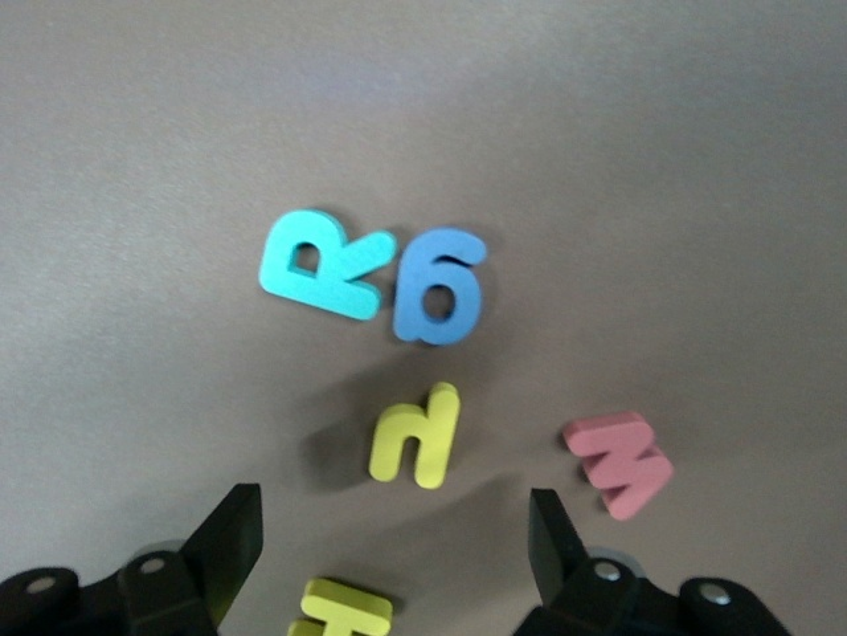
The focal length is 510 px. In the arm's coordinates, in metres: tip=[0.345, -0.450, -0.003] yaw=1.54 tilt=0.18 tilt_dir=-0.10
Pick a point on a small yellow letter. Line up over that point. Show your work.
Small yellow letter: at (417, 432)
Where the gripper would land: (396, 504)
Error right in the image ≈ 0.008 m
Error up in the image ≈ 0.031 m
Image right, in the arm's axes = (cos(yaw), sin(yaw)) = (cos(1.54), sin(1.54)) = (0.031, 1.000)
Image up, in the arm's axes = (-sin(yaw), cos(yaw)) = (-1.000, 0.031)
Move = error right · image right + error up · image up = 0.008 · (0.031, 1.000) + 0.031 · (-1.000, 0.031) = (-0.031, 0.009) m
Goal = tip + move = (0.345, -0.450) + (-0.031, 0.009) = (0.314, -0.441) m
Length of the move = √((-0.031)² + 0.009²) = 0.032 m
Lined up before the move (within 0.02 m)? 0.032 ≥ 0.02, so no
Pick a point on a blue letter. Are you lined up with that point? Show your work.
Blue letter: at (440, 284)
Where the gripper would land: (396, 504)
Error right in the image ≈ 0.016 m
Error up in the image ≈ 0.077 m
Image right, in the arm's axes = (cos(yaw), sin(yaw)) = (cos(1.54), sin(1.54)) = (0.031, 1.000)
Image up, in the arm's axes = (-sin(yaw), cos(yaw)) = (-1.000, 0.031)
Move = error right · image right + error up · image up = 0.016 · (0.031, 1.000) + 0.077 · (-1.000, 0.031) = (-0.077, 0.018) m
Goal = tip + move = (0.345, -0.450) + (-0.077, 0.018) = (0.268, -0.432) m
Length of the move = √((-0.077)² + 0.018²) = 0.079 m
Lined up (within 0.02 m)? 0.079 ≥ 0.02, so no
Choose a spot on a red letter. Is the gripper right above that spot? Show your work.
Red letter: at (618, 461)
Where the gripper would land: (396, 504)
Error right in the image ≈ 0.069 m
Error up in the image ≈ 0.020 m
Image right, in the arm's axes = (cos(yaw), sin(yaw)) = (cos(1.54), sin(1.54)) = (0.031, 1.000)
Image up, in the arm's axes = (-sin(yaw), cos(yaw)) = (-1.000, 0.031)
Move = error right · image right + error up · image up = 0.069 · (0.031, 1.000) + 0.020 · (-1.000, 0.031) = (-0.018, 0.070) m
Goal = tip + move = (0.345, -0.450) + (-0.018, 0.070) = (0.327, -0.380) m
Length of the move = √((-0.018)² + 0.070²) = 0.072 m
Lined up (within 0.02 m)? 0.072 ≥ 0.02, so no
